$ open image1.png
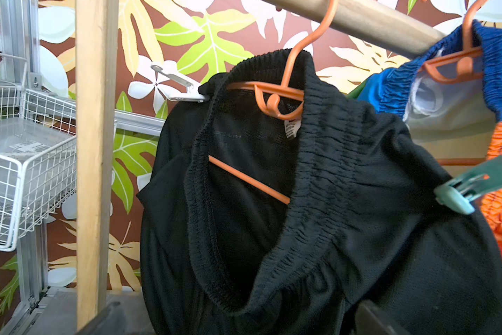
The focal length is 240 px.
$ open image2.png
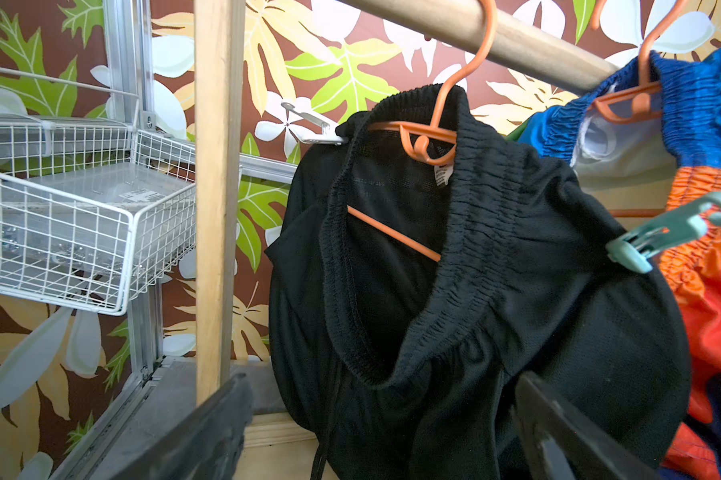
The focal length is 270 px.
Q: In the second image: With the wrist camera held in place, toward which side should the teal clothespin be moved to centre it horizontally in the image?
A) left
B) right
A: A
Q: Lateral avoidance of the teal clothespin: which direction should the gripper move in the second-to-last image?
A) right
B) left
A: B
